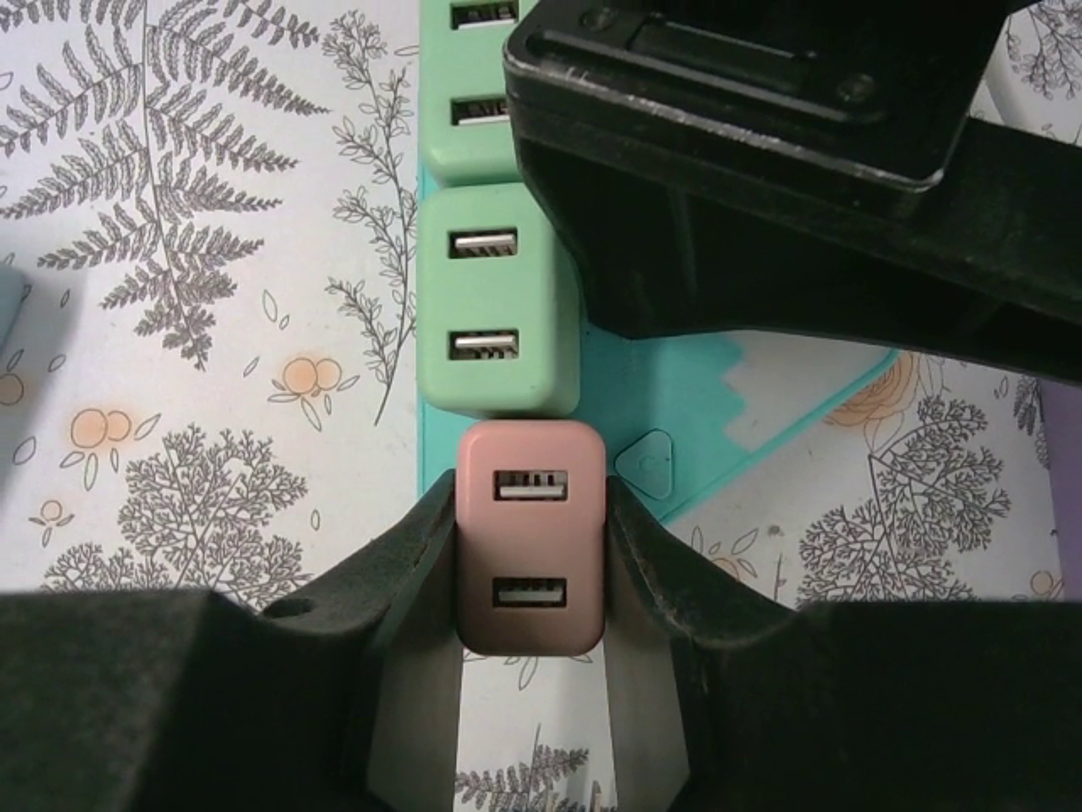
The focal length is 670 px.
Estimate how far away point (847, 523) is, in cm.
20.1
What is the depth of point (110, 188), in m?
0.189
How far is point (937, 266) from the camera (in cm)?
7.2
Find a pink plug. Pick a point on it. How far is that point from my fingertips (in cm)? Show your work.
Where the fingertips would meet: pixel (536, 489), depth ≈ 14.9 cm
Pink plug: pixel (531, 474), depth ≈ 11.6 cm
Ahead = object depth - fingertip depth = 11.6 - 14.9 = -3.3 cm
Right of the fingertips ≈ 0.0 cm
Down from the fingertips ≈ -0.7 cm
Straight-line distance = √(ahead² + right² + down²) = √((-3.3)² + 0.0² + (-0.7)²) = 3.4 cm
